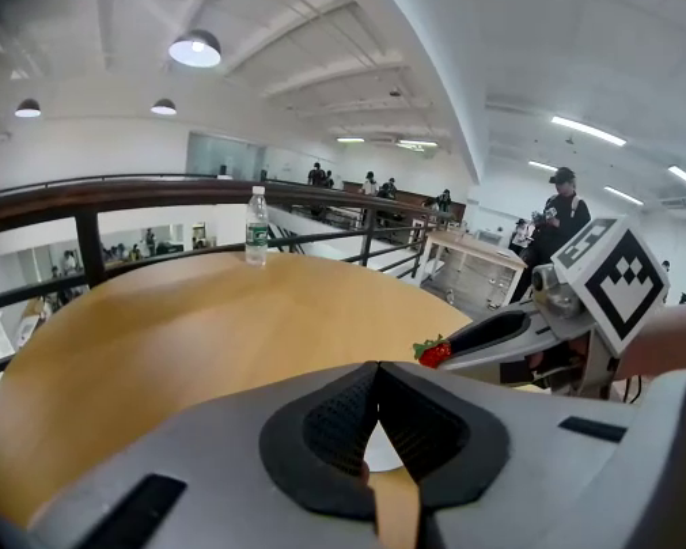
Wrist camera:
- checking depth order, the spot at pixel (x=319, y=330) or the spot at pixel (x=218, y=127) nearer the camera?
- the spot at pixel (x=319, y=330)
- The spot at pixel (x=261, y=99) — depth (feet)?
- 15.3 feet
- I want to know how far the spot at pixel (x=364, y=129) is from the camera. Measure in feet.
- 16.9 feet
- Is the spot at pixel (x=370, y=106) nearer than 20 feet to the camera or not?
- yes
